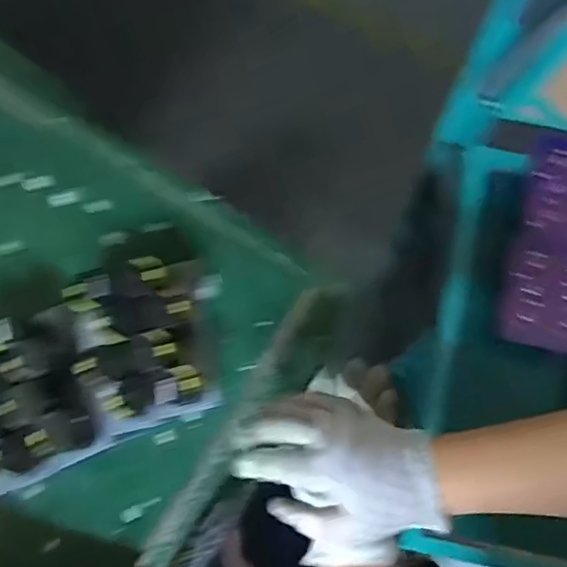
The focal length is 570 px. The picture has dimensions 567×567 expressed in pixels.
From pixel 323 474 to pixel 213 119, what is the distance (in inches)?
32.55

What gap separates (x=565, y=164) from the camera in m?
0.74

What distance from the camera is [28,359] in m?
0.47

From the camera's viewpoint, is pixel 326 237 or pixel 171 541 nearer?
pixel 171 541

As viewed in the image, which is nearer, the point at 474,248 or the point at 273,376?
the point at 273,376

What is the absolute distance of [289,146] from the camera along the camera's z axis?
107.1 centimetres

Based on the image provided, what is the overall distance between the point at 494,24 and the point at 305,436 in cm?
46.8

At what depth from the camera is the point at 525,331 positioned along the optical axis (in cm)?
72.0

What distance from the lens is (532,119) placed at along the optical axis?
0.70 meters

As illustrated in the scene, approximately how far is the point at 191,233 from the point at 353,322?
2.032ft

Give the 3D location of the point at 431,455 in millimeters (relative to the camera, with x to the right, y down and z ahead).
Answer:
(101, 118, 377)

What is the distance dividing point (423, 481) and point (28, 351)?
33.1cm

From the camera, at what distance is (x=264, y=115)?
1062 millimetres

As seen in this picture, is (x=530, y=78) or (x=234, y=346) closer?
(x=234, y=346)

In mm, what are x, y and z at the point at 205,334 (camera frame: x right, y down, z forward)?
(-72, 48, 524)

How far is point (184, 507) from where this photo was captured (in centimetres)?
47.9

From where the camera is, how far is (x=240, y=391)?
0.49 metres

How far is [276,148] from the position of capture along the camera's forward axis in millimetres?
1068

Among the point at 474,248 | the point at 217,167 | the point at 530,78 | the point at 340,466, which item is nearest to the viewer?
the point at 340,466

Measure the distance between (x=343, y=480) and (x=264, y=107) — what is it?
0.82 meters

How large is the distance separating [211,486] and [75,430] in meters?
0.13

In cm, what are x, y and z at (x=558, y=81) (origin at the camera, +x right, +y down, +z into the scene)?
(30.0, -21.8, 63.7)

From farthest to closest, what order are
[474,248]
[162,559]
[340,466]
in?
[474,248] > [162,559] > [340,466]
